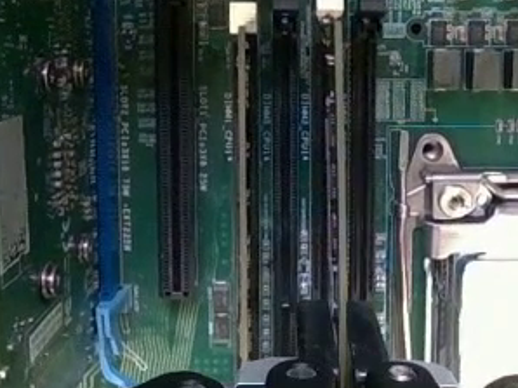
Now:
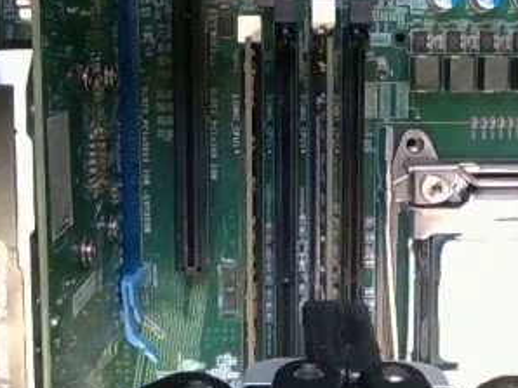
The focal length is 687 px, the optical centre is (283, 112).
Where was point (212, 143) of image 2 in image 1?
[202, 149]
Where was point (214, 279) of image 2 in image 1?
[204, 303]
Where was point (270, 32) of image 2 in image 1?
[267, 21]
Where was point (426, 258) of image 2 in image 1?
[445, 280]
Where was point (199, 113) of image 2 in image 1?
[185, 115]
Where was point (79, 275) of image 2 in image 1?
[37, 311]
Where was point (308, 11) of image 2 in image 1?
out of view
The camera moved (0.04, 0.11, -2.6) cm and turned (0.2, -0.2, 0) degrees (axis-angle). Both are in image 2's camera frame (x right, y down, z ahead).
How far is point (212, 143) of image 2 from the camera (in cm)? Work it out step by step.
Same point in image 1: (202, 149)
Lens distortion: small
With the camera's turn undone = (202, 149) rotated by (-0.2, 0.2, 0) degrees = (204, 151)
Shift in x = 204 - 212 = -8 px, too small to triangulate
Estimated depth ≈ 20.7 cm
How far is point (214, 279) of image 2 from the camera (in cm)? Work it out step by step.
Same point in image 1: (204, 303)
Lens distortion: small
With the camera's turn undone = (204, 303) rotated by (-0.2, 0.2, 0) degrees = (206, 306)
Shift in y = 306 - 279 = 27 px
Pixels from centre = 306 - 112 = 194 px
Depth = (focal length × move down - pixels from centre × move ahead) / shift = (687 × 0.11 - 194 × (-2.6)) / 27 = (75.57 - (-504.4)) / 27 = 579.97 / 27 = 21.5 cm
